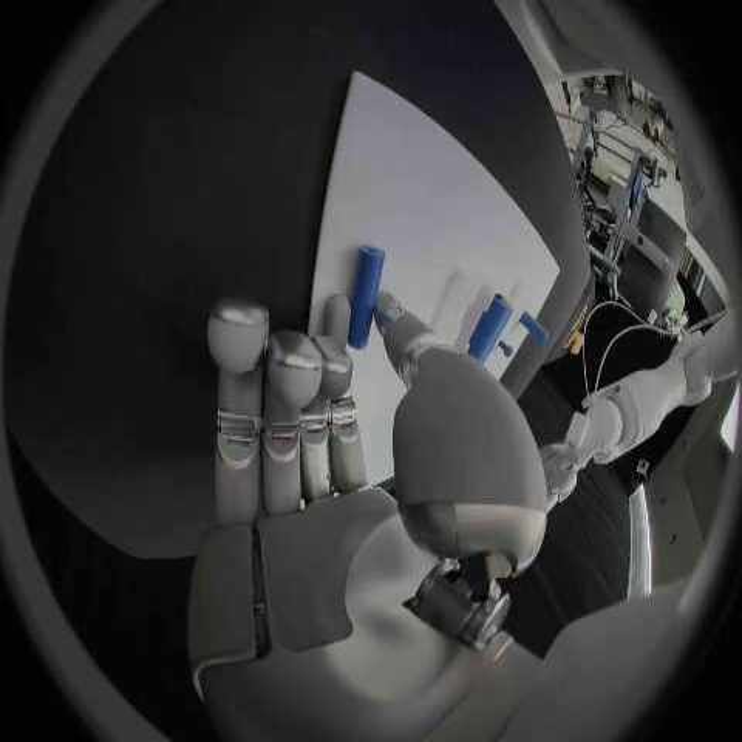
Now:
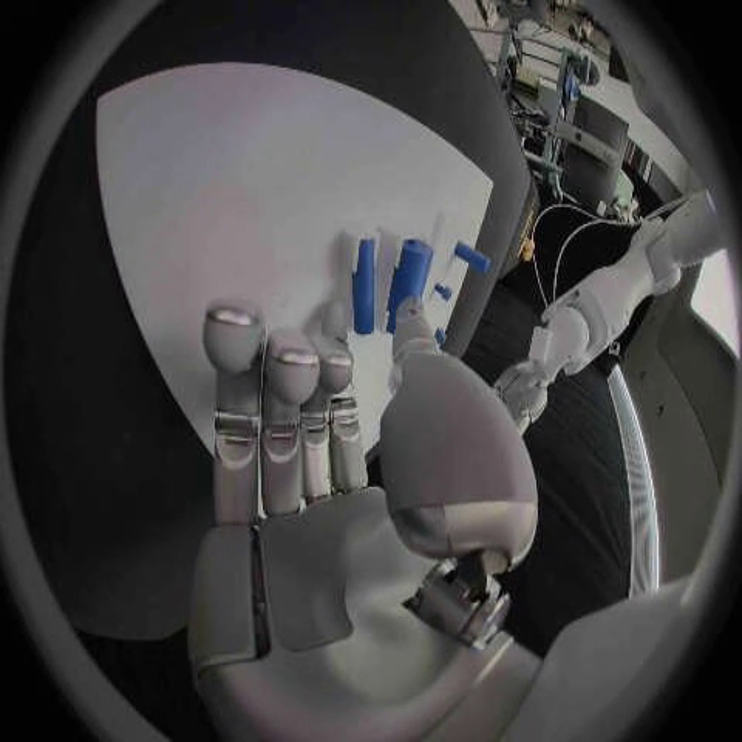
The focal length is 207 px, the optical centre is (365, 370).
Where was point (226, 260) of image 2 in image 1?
[386, 248]
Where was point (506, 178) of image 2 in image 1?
[570, 266]
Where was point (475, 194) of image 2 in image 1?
[545, 273]
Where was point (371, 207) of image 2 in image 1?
[477, 259]
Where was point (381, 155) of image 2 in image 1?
[492, 223]
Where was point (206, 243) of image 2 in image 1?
[380, 227]
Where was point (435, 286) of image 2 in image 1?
[499, 342]
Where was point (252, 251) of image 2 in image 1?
[403, 252]
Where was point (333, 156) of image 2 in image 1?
[466, 212]
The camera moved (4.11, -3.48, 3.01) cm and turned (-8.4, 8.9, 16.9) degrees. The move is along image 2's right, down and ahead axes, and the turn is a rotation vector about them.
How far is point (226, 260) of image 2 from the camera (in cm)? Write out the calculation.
Match in image 1: (386, 248)
Lens distortion: too large to triangulate
Depth ≈ 8.1 cm
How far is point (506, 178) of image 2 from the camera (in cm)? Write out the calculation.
Match in image 1: (570, 266)
Lens distortion: too large to triangulate
Depth ≈ 27.6 cm
